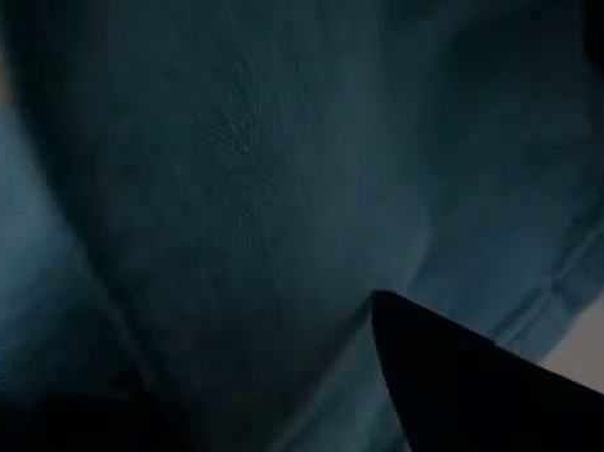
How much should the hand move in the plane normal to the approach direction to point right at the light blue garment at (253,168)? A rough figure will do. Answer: 0.01 meters left; 0.03 meters up.
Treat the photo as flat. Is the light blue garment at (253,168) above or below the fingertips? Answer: Above.
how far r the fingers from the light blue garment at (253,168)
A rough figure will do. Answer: Approx. 0.04 meters.
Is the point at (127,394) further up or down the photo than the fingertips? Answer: Down.
